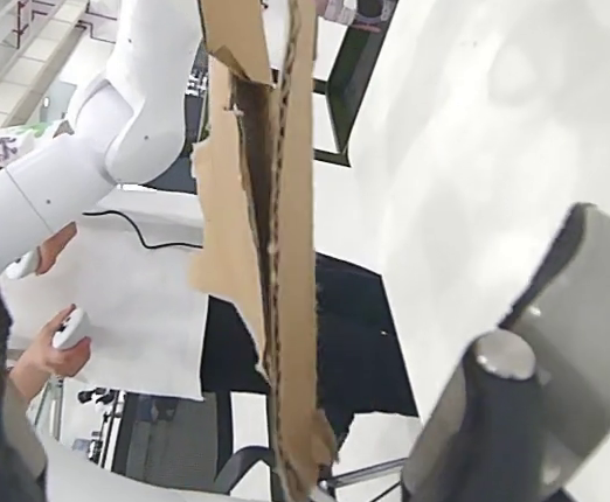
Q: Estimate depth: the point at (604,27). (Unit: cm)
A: 32.3 cm.
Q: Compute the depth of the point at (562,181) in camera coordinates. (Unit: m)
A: 0.351 m.
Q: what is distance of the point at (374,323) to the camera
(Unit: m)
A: 0.938 m.
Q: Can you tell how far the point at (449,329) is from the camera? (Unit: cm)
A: 46.3 cm.
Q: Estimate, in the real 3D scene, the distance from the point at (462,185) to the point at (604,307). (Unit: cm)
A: 39.9 cm.
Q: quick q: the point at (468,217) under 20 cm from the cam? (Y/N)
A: N.
